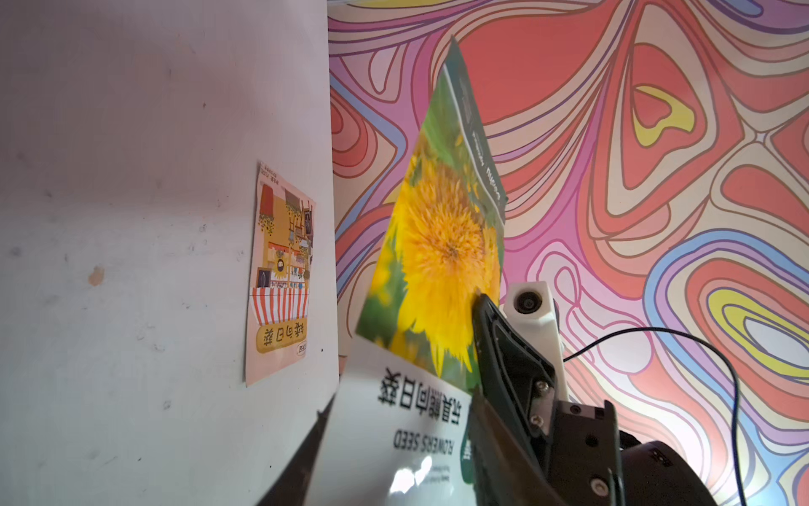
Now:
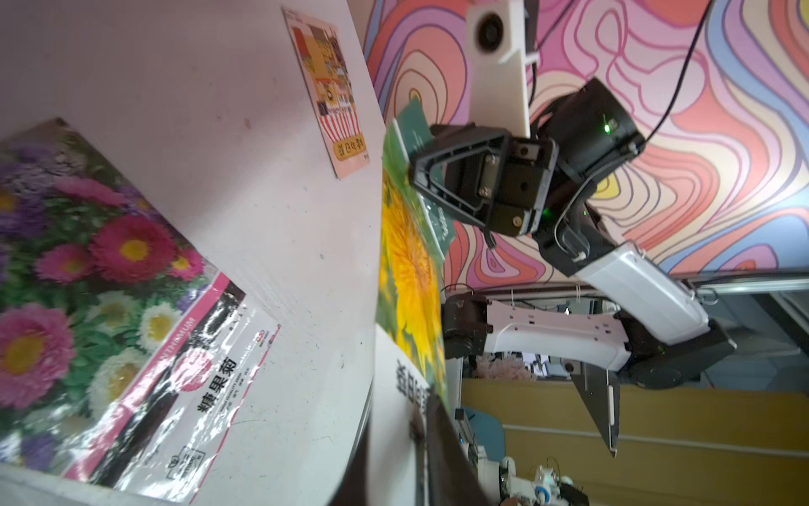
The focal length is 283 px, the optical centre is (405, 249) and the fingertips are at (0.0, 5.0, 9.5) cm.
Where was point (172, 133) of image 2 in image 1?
out of view
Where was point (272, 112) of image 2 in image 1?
[163, 265]
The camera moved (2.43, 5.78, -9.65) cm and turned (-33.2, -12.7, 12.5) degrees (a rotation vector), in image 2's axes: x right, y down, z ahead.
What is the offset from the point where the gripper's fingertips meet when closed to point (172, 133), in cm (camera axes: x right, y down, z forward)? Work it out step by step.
Match in image 1: out of view, so can't triangulate
Depth by eye ≈ 17.9 cm
Right of the camera ≈ -14.8 cm
Down from the camera ≈ -6.8 cm
Offset = (right, down, depth) − fingertips = (-14.8, -6.8, 17.9) − (0.0, 5.0, 9.5) = (-14.8, -11.8, 8.4) cm
Would closing now pinch that exact spot? no
